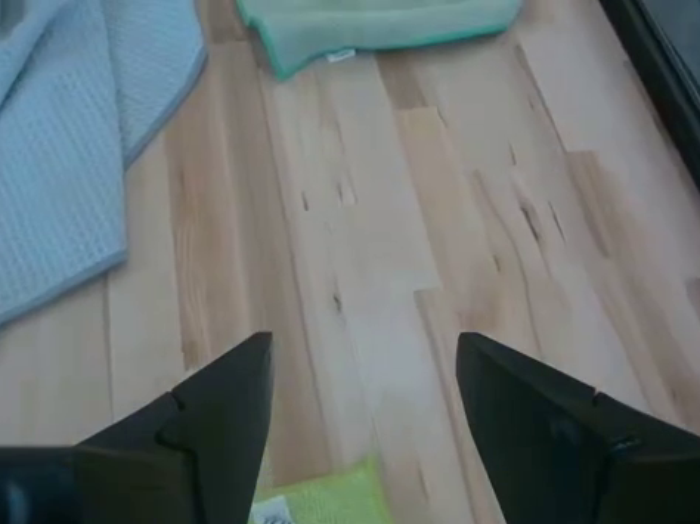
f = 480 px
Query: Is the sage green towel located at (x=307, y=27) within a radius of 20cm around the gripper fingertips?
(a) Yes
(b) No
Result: b
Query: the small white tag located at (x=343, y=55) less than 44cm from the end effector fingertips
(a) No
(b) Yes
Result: b
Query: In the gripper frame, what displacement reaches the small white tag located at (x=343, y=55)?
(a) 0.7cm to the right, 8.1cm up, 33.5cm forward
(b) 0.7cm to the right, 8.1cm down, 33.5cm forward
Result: a
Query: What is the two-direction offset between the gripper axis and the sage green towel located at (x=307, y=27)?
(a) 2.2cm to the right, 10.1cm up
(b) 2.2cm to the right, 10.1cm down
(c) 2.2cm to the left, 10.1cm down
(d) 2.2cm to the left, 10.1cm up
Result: d
